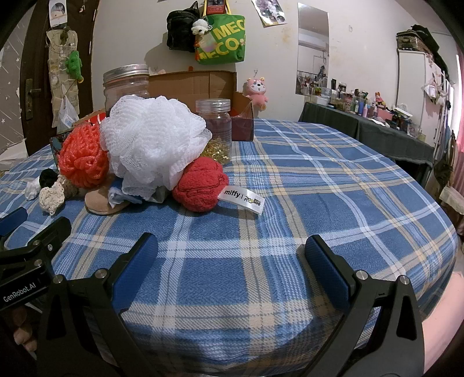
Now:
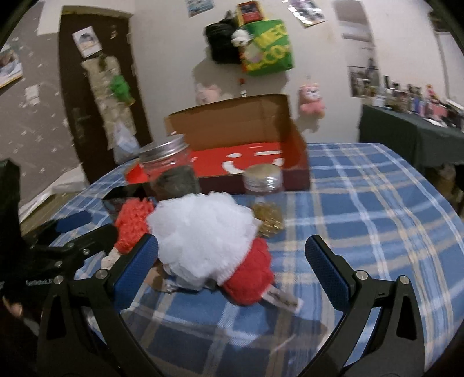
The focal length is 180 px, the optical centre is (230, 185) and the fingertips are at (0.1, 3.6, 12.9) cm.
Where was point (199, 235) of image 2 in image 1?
[157, 122]
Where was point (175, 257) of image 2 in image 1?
[128, 143]
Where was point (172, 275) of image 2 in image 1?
[119, 176]
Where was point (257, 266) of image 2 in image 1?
[210, 167]
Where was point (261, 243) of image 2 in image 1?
[211, 158]
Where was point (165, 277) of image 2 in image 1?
[110, 186]
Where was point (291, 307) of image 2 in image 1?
[253, 205]
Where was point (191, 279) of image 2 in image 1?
[142, 169]
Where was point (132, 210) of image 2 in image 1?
[83, 129]
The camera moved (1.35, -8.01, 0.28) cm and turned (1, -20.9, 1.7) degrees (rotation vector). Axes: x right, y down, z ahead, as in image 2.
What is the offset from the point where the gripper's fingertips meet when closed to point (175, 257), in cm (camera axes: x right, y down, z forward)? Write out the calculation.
Same point in image 1: (128, 143)
Lens distortion: too large to triangulate
Estimated depth ≈ 12.4 cm
Right of the camera ≈ -4.2 cm
Down from the camera ≈ 5.6 cm
From the fingertips = (right, down, depth) - fingertips = (-4.2, 5.6, 12.4) - (0.1, 3.6, 12.9) = (-4.3, 2.0, -0.5) cm
Between the fingers? maybe
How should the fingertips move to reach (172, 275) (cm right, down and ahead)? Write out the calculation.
Same point in image 1: (119, 176)
Lens distortion: too large to triangulate
Estimated depth ≈ 14.4 cm
Right of the camera ≈ -5.4 cm
Down from the camera ≈ 8.4 cm
From the fingertips = (right, down, depth) - fingertips = (-5.4, 8.4, 14.4) - (0.1, 3.6, 12.9) = (-5.5, 4.8, 1.5) cm
Between the fingers? no
